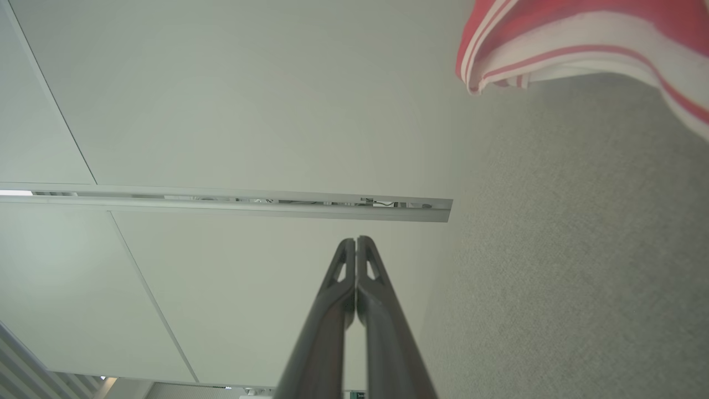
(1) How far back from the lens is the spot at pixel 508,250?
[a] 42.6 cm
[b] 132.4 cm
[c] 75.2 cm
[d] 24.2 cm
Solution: d
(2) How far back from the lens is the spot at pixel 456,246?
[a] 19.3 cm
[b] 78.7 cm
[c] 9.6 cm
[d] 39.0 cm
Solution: d
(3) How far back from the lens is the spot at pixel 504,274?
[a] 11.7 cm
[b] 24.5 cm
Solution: b
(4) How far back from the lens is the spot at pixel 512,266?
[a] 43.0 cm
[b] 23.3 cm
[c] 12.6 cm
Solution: b
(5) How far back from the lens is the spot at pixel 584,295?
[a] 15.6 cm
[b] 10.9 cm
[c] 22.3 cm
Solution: a
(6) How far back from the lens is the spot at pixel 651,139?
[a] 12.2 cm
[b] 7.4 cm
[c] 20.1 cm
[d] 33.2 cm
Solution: a
